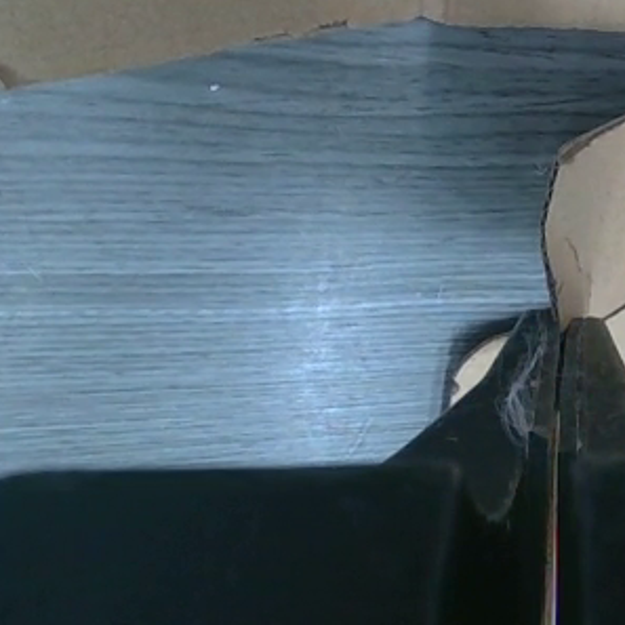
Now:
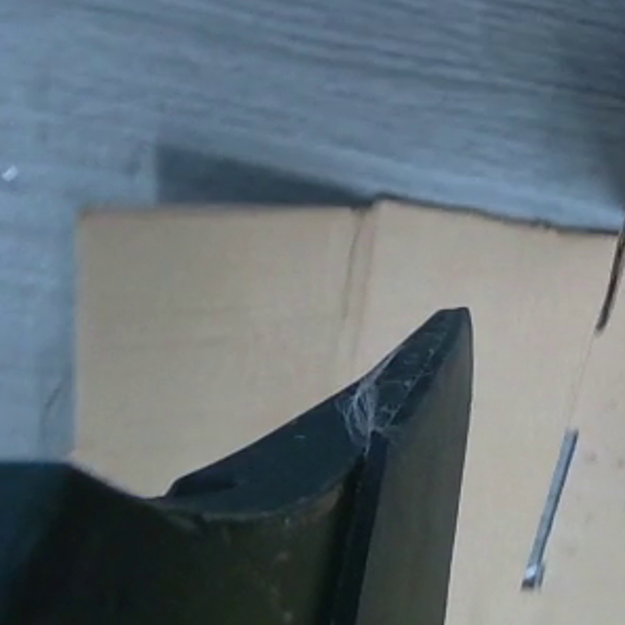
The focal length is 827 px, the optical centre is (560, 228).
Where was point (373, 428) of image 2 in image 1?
on the gripper
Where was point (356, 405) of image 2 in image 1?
on the gripper
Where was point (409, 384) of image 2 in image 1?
on the gripper
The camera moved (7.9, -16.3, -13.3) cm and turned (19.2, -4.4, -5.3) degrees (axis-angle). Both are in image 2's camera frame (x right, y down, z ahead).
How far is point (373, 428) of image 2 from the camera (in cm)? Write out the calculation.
In image 1: it moves with the camera, so can't triangulate
Depth by eye ~ 9.1 cm
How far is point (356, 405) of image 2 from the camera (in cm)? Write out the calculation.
In image 1: it moves with the camera, so can't triangulate
Depth by eye ~ 9.9 cm
